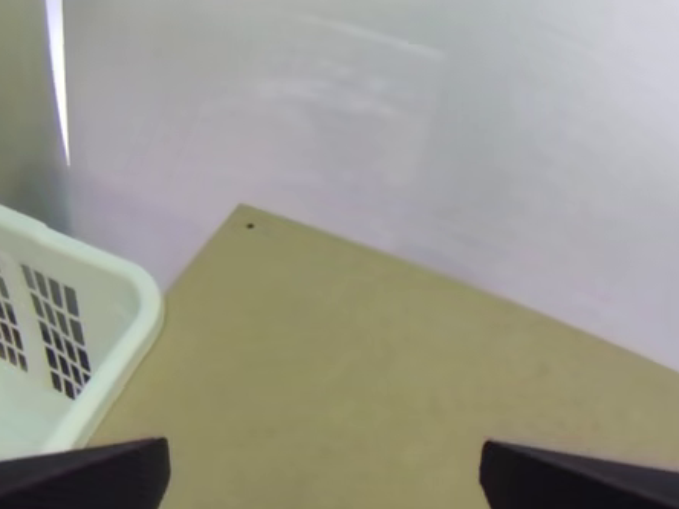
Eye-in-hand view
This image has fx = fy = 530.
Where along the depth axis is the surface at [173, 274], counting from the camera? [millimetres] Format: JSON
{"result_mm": 797}

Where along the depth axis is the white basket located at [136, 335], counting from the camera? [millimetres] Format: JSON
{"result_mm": 357}

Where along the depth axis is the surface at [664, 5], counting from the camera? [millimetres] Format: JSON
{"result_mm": 358}

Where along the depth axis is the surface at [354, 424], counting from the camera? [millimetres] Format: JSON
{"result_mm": 348}

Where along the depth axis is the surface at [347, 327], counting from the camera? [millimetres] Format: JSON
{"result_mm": 410}

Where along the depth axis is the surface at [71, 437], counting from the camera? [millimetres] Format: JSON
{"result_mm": 291}

